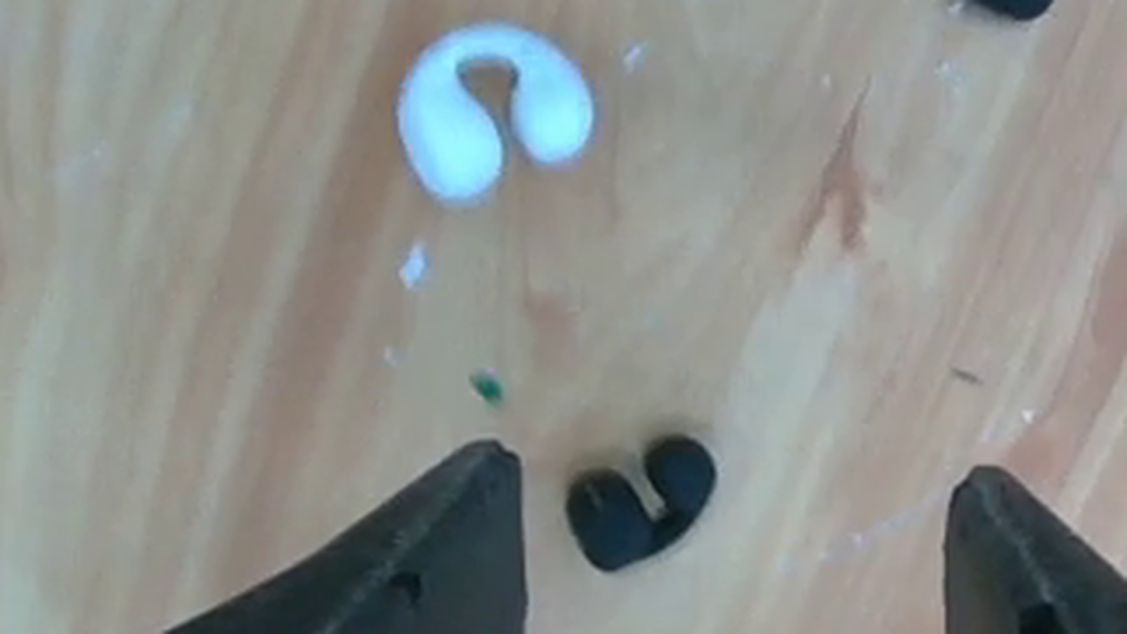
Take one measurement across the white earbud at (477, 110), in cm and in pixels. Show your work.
Actual size ~ 2.7 cm
Endpoints: (404, 141), (575, 69)
Apparent size = sqrt((575 - 404)**2 + (141 - 69)**2) = 186 px
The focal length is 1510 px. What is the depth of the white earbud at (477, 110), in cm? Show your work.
Distance from the camera = focal length * actual size / apparent size = 1510 * 2.7 / 186 = 21.9 cm
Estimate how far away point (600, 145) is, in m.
0.23
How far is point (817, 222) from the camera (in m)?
0.25
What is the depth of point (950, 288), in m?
0.27
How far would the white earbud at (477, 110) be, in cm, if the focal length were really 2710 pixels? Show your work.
Distance from the camera = focal length * actual size / apparent size = 2710 * 2.7 / 186 = 39.3 cm
